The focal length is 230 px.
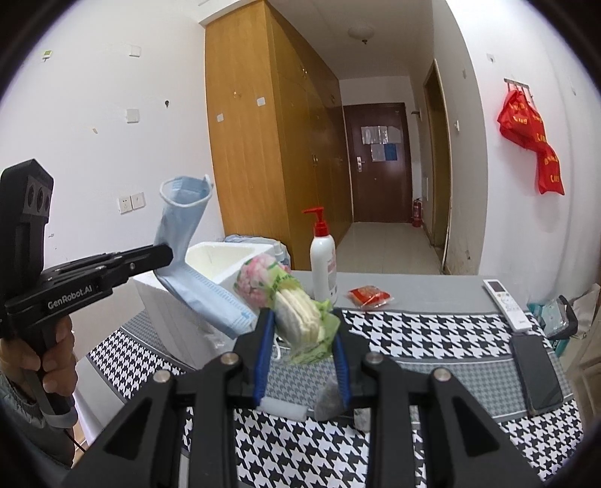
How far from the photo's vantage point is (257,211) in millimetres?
1632

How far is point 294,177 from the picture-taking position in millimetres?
1627

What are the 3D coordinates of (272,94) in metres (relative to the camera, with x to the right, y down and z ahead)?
(-0.186, -1.064, 1.242)

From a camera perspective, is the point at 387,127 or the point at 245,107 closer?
the point at 245,107

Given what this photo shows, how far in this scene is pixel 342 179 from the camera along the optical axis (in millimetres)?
3219

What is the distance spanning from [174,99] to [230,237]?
1.166 m

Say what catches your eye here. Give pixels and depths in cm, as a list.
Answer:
- black-and-white houndstooth cloth (432, 338): 32.5 cm

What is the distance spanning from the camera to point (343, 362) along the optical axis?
0.077 metres

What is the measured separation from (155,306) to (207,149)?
159.9cm

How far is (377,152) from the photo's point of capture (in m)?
3.348

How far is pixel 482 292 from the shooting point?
40.2 cm

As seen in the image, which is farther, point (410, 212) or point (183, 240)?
point (410, 212)

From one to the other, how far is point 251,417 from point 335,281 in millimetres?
301

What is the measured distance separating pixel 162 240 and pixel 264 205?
1.473 m

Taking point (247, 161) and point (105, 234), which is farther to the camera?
point (247, 161)

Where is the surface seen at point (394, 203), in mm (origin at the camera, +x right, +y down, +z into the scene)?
(1571, -875, 3564)

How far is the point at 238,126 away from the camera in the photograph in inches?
55.57

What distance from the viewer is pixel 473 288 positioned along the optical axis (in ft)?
1.387
